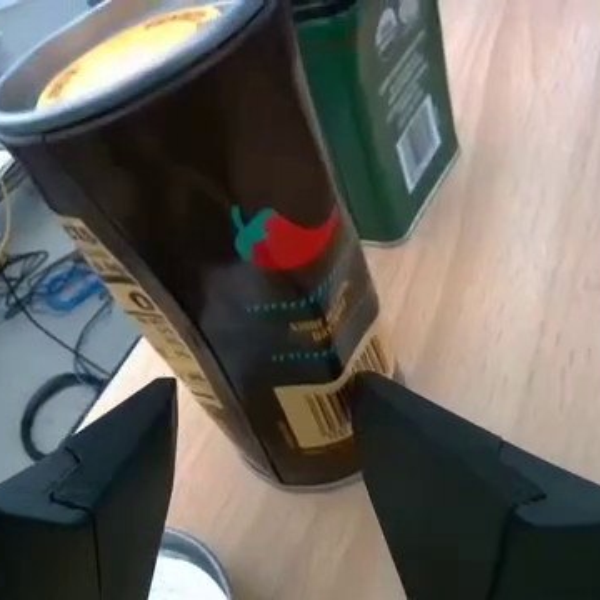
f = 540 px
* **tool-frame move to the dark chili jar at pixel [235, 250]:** 0.8 cm left, 3.5 cm up and 1.5 cm back
